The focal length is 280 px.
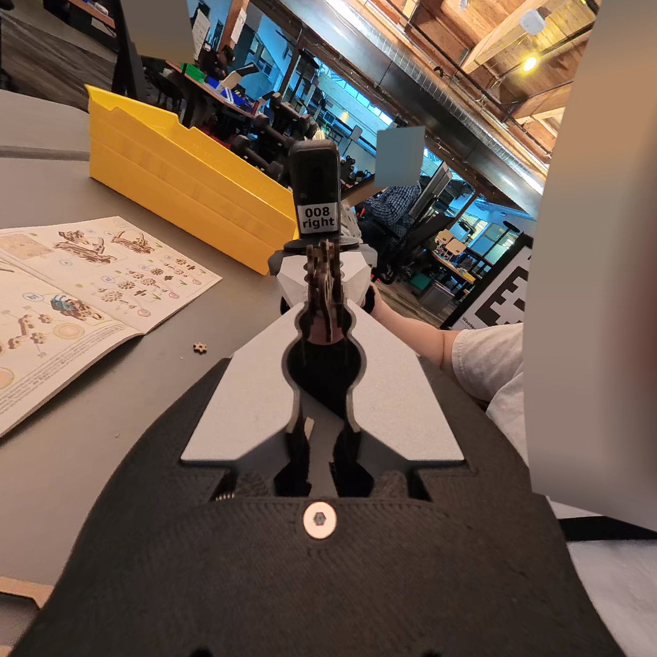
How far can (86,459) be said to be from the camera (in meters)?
0.151

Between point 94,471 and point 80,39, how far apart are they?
24.692ft

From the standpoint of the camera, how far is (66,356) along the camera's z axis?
0.561 feet

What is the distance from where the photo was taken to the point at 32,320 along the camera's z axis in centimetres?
17.5

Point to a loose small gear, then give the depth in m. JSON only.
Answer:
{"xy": [200, 347], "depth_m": 0.255}

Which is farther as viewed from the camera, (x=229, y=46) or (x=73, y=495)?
(x=229, y=46)

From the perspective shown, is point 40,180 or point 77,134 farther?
point 77,134

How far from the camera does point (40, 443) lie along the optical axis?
0.477ft

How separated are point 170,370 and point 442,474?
8.69 inches

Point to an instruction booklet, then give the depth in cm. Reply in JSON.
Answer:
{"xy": [89, 284], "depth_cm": 23.6}

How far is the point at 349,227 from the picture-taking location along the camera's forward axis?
1428mm

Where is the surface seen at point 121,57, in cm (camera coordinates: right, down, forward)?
(-59.7, -78.3, 79.5)

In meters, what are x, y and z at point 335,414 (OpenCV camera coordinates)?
(0.007, 0.091, 0.290)

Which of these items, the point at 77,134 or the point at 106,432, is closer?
the point at 106,432

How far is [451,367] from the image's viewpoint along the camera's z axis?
0.447 meters

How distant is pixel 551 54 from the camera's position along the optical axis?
356.3 centimetres

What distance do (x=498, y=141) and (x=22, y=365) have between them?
6.708m

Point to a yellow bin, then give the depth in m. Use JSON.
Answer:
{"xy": [184, 184], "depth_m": 0.369}

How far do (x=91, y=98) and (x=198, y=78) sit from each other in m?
4.055

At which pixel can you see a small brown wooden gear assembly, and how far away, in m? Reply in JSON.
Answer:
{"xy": [323, 281], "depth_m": 0.137}

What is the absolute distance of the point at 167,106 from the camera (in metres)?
3.563
